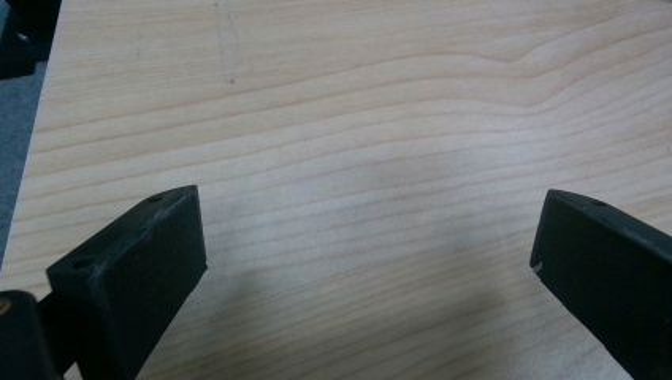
**From where this photo was taken, how far away is the spot at pixel (653,92)?**
14.0cm

**Can you tell how far the spot at pixel (496,288) is from the camera?**
10.7cm

**what is distance of the spot at pixel (547,285) to the camera**
8.7cm

